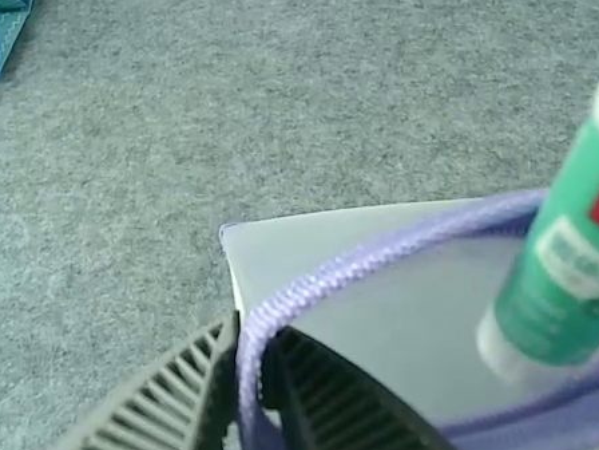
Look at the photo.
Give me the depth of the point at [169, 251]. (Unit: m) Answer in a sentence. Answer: From where the picture was taken, the point at [169, 251] is about 0.324 m away.
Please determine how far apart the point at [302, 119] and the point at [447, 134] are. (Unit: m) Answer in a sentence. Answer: The estimated distance from the point at [447, 134] to the point at [302, 119] is 0.084 m.
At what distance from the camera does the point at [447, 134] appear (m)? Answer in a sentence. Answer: The point at [447, 134] sits 0.343 m from the camera.
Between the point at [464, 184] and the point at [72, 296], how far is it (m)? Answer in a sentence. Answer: The distance of the point at [72, 296] from the point at [464, 184] is about 0.217 m.
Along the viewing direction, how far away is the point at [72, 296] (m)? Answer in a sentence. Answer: Measured from the camera, the point at [72, 296] is 0.316 m away.
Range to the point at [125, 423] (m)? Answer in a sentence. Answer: The camera is separated from the point at [125, 423] by 0.099 m.
